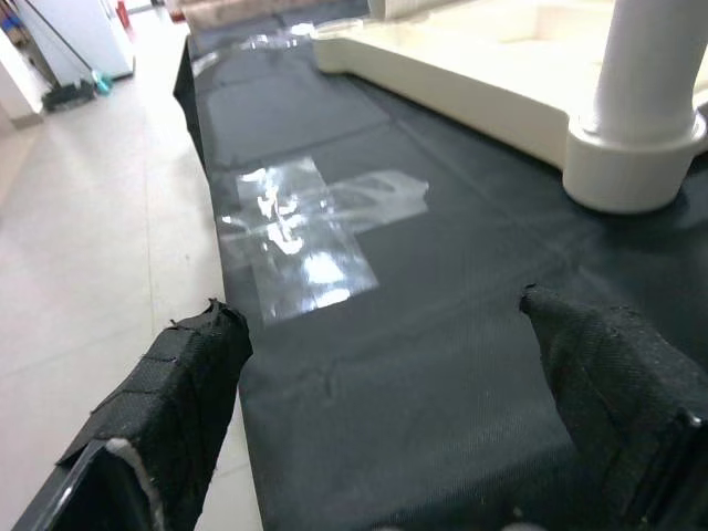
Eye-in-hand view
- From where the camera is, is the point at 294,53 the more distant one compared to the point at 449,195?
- Yes.
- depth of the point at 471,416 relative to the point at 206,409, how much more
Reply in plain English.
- The extra depth of the point at 471,416 over the point at 206,409 is 76 mm.
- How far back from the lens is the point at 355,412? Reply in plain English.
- Measured from the camera, the point at 355,412 is 165 mm away.
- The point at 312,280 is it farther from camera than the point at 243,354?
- Yes.
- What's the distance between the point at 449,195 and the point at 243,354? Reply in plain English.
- From the point at 449,195 to the point at 243,354 it is 191 mm.
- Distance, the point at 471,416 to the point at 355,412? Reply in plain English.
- The Euclidean distance from the point at 471,416 to the point at 355,412 measures 42 mm.
